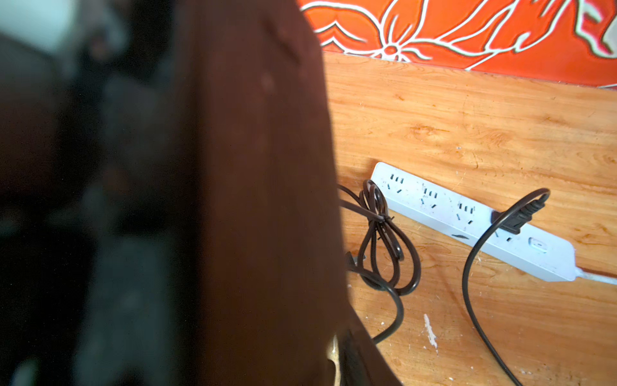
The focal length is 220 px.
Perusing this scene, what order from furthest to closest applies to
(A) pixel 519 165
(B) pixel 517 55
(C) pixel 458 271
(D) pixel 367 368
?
(B) pixel 517 55 > (A) pixel 519 165 > (C) pixel 458 271 > (D) pixel 367 368

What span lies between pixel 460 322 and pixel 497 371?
46 millimetres

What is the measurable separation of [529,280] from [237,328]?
1.154 ft

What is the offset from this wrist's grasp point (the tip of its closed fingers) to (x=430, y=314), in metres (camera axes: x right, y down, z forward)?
(0.142, 0.079, 0.143)

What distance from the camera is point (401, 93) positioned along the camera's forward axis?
1.271ft

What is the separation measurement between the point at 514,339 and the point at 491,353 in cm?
3.2

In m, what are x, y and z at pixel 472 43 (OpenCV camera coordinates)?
(0.323, -0.255, 0.407)

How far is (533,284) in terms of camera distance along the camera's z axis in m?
0.253

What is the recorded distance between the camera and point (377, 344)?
22.6 centimetres

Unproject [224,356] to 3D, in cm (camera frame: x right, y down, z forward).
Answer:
(-2.1, 4.3, 5.9)

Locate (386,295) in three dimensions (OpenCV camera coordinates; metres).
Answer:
(0.096, 0.113, 0.246)

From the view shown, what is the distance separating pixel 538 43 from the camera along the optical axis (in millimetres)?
395

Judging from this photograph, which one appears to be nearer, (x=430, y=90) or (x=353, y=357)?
(x=353, y=357)

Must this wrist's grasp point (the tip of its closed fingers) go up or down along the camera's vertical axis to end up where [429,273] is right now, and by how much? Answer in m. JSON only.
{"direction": "down", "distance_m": 0.044}

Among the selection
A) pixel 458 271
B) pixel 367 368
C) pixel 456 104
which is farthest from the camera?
pixel 456 104

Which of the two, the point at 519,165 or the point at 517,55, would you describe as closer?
the point at 519,165

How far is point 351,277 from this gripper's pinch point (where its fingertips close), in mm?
175

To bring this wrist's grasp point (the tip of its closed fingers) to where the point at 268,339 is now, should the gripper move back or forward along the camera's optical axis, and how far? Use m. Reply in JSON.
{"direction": "back", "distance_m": 0.027}

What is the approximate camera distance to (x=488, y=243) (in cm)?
24.6

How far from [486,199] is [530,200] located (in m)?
0.102

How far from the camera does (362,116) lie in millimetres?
361

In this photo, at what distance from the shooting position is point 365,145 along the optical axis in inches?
13.21

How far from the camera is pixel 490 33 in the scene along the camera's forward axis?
391 mm

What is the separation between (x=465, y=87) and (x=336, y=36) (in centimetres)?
26.0

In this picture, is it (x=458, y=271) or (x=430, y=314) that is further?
(x=458, y=271)

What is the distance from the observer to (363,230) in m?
0.279

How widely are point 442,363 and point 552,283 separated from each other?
0.552 ft
